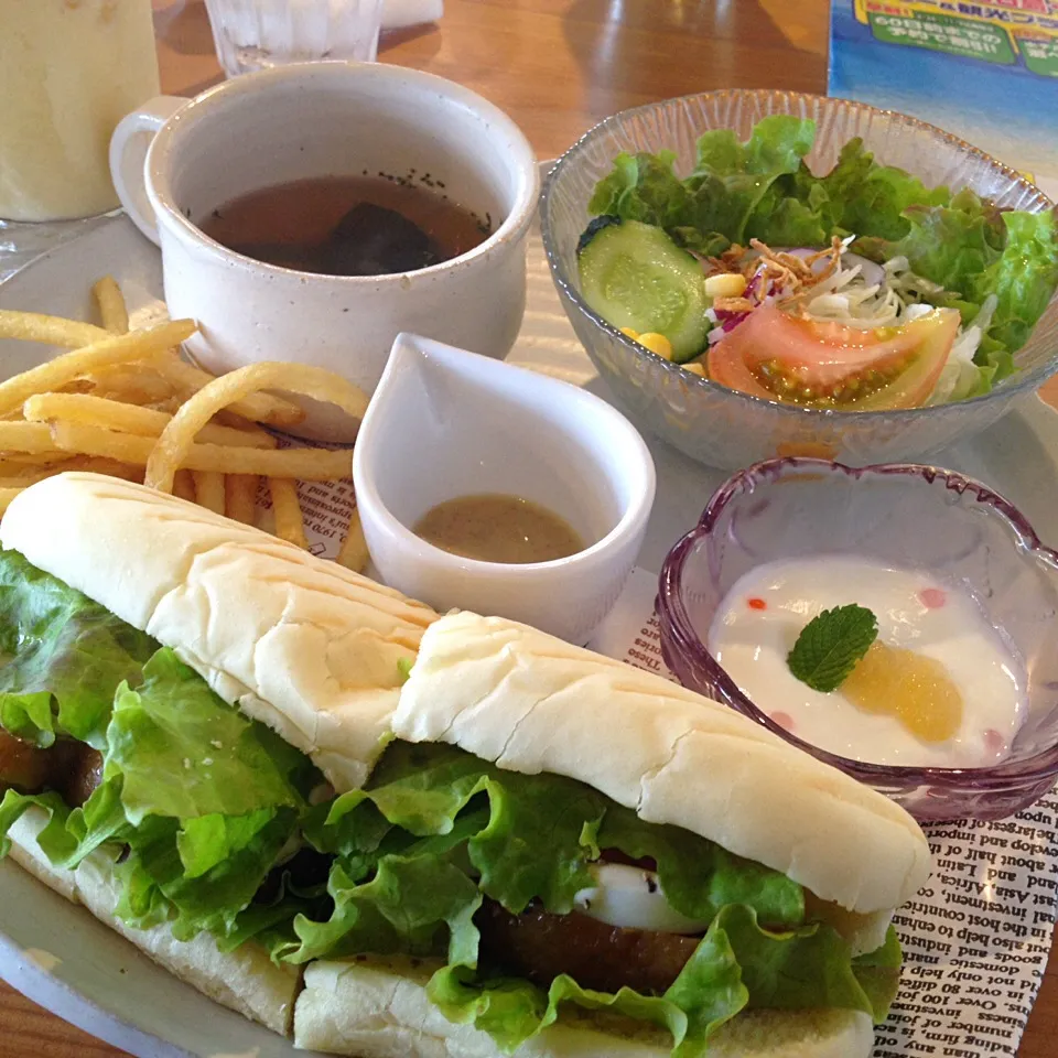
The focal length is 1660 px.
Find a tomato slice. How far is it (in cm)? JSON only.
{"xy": [833, 360], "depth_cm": 43.7}
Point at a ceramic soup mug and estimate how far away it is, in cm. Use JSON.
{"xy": [328, 144], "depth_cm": 44.9}
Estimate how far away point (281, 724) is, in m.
0.334
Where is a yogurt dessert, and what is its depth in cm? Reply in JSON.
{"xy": [887, 679], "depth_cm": 38.8}
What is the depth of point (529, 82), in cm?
61.2
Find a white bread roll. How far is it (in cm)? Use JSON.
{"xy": [658, 758], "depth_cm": 32.2}
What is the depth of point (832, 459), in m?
0.428
